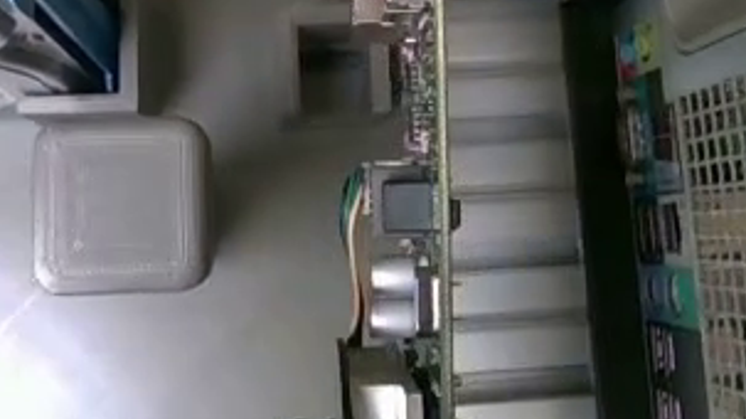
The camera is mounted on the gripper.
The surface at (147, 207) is 5.6 inches above the tabletop.
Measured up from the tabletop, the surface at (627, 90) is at 1.0 inches.
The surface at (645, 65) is 1.5 inches above the tabletop.
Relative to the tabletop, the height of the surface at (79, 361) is 0.0 inches.
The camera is 12.0 inches above the tabletop.
